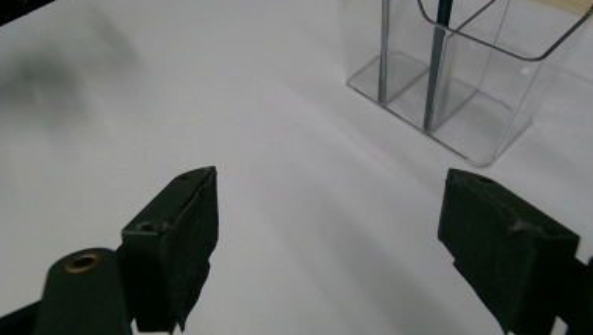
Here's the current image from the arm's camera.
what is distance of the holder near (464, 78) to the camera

17.7 centimetres

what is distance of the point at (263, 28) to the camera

34.4 centimetres

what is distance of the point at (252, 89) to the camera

29.7 centimetres

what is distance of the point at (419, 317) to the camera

17.4 centimetres

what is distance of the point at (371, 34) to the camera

21.2 centimetres

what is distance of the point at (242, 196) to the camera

23.6 centimetres

